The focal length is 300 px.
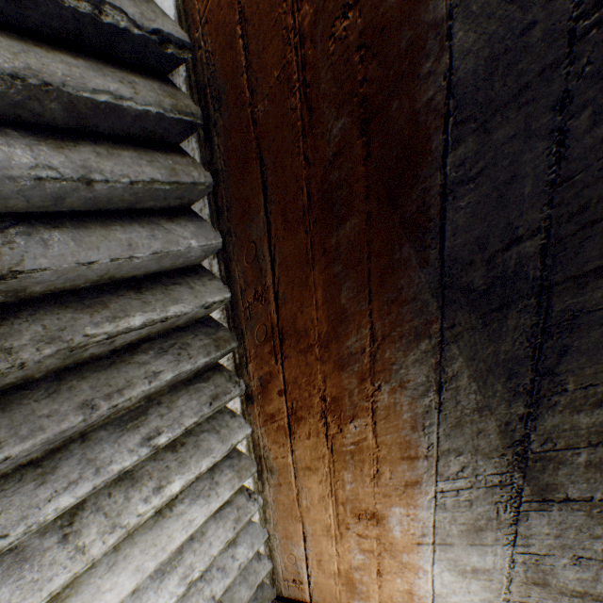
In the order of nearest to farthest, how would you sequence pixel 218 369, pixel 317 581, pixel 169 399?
pixel 169 399 → pixel 218 369 → pixel 317 581

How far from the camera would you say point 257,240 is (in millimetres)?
1520

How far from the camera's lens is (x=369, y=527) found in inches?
62.0

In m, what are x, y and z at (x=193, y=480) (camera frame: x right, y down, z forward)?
(-0.60, 0.99, 1.68)

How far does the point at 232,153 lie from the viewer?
1468 millimetres

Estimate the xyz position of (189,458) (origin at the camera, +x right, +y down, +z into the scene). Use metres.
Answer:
(-0.62, 0.88, 1.68)

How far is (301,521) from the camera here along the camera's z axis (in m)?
1.94

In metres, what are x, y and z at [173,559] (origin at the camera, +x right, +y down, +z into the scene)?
(-0.72, 1.46, 1.71)

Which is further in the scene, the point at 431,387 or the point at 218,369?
the point at 218,369

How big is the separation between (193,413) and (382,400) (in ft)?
3.31

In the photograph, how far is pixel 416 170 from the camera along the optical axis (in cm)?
100

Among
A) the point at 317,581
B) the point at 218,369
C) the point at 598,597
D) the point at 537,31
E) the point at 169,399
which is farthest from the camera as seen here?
the point at 317,581

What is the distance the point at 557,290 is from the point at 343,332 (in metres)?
0.75

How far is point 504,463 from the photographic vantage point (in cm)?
108

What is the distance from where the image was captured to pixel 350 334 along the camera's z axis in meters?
1.33

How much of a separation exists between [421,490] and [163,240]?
5.33 feet

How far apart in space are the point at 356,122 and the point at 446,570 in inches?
75.6

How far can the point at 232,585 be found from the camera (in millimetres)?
2094

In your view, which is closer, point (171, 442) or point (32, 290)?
point (32, 290)

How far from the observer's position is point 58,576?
1.20 meters

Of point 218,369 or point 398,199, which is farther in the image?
point 218,369

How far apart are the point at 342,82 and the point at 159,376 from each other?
1.46m

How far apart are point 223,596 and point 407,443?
1848mm
